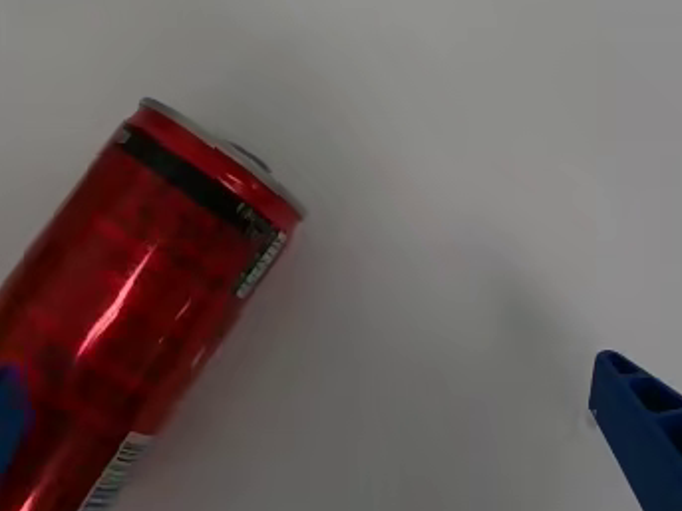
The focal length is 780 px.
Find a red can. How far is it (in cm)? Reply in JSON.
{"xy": [162, 245], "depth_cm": 17.4}
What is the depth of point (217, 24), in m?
0.24
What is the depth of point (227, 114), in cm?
23.4
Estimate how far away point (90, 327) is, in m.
0.17
